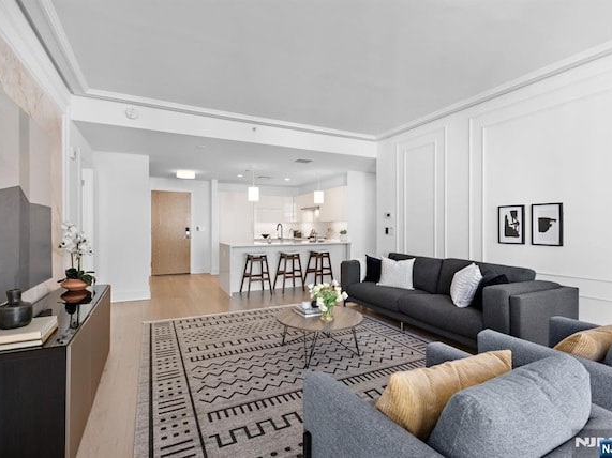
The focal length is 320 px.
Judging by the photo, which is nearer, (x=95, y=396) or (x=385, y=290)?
(x=95, y=396)

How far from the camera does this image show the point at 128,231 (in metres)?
5.23

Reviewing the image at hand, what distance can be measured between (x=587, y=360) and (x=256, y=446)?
1.65 metres

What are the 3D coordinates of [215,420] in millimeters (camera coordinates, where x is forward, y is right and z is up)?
(2022, -568, -1202)

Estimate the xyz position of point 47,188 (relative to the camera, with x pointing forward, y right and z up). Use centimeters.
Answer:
(262, -214, 33)

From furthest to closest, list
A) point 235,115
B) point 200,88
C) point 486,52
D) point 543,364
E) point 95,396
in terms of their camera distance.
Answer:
point 235,115
point 200,88
point 486,52
point 95,396
point 543,364

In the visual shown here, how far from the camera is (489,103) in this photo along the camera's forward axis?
405 cm

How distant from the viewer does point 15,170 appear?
2.00 m

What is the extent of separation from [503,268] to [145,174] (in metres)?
5.29

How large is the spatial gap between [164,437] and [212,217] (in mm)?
6829

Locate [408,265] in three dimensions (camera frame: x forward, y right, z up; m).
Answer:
(4.30, 1.34, -0.48)

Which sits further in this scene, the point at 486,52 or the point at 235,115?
the point at 235,115

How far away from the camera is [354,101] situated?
416 cm

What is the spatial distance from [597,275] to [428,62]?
2604 mm

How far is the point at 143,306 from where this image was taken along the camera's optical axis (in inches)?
191

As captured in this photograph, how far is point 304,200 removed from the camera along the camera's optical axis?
9.08 meters

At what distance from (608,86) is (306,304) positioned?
11.4 ft

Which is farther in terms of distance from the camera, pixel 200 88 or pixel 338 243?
pixel 338 243

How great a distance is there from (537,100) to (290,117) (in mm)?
2950

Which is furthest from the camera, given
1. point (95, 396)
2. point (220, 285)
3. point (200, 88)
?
point (220, 285)

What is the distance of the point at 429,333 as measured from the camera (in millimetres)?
3728

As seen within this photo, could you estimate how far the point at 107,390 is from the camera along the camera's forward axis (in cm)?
240

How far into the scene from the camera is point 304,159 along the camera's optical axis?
598 centimetres
